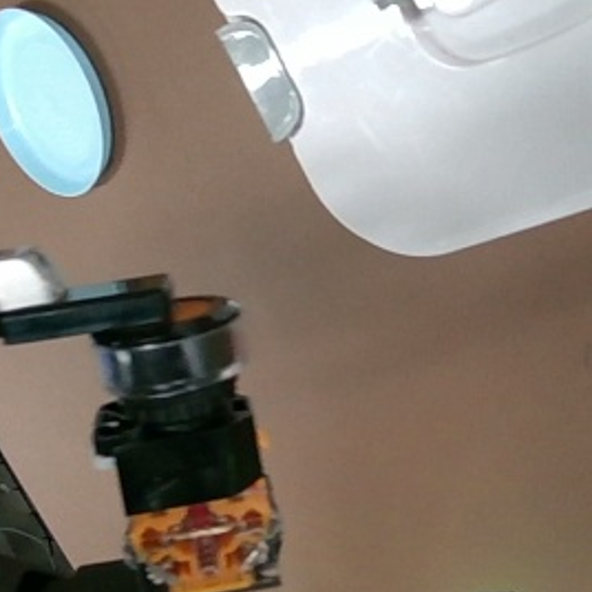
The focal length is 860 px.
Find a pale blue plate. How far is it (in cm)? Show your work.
Position in the image: (47, 104)
Edge pixels: (2, 11), (90, 187)
Size in the image = sqrt((90 - 2)**2 + (187 - 11)**2) = 197 px
Actual size ~ 18.3 cm
Distance = focal length * actual size / size in the image = 860 * 18.3 / 197 = 79.9 cm
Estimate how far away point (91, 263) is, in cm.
93.9
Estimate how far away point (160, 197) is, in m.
0.807
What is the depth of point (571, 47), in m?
0.336
